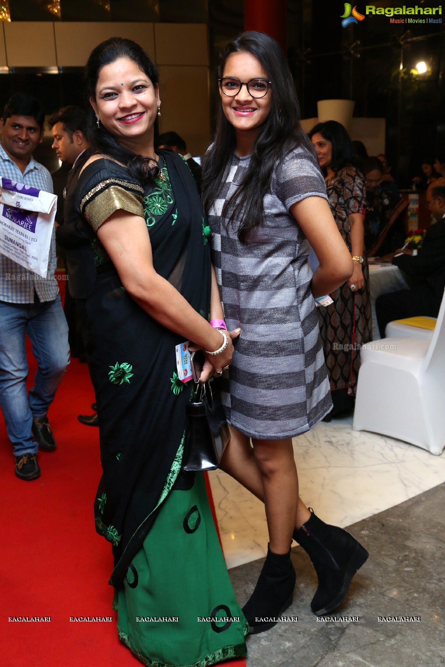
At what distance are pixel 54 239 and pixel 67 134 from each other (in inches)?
24.1

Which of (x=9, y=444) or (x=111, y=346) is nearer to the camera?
(x=111, y=346)

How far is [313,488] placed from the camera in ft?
8.40

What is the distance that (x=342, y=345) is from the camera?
325 centimetres

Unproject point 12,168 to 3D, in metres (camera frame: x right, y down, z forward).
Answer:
(-0.96, -0.76, 2.77)

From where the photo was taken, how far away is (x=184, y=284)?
1466 millimetres

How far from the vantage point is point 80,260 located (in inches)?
120

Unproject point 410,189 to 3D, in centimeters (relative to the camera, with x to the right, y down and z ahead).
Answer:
(277, -213, 891)

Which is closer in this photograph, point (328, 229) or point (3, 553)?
point (328, 229)

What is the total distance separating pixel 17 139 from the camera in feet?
9.06

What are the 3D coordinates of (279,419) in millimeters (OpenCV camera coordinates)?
(149, 225, 1580)

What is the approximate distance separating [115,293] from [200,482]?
1.84 feet

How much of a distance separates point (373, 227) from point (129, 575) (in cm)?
430

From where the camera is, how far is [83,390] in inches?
159

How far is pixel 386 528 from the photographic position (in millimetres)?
2242

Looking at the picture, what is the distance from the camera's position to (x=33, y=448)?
2.88 m

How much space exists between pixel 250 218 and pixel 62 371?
1822 mm

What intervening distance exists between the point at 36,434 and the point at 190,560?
1.79 metres

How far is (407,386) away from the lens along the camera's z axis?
114 inches

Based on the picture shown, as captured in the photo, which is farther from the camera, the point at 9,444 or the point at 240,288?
the point at 9,444

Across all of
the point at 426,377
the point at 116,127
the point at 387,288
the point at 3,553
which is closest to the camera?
the point at 116,127

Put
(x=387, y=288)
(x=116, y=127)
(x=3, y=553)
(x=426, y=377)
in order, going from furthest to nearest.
1. (x=387, y=288)
2. (x=426, y=377)
3. (x=3, y=553)
4. (x=116, y=127)

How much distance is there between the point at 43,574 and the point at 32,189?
1404mm
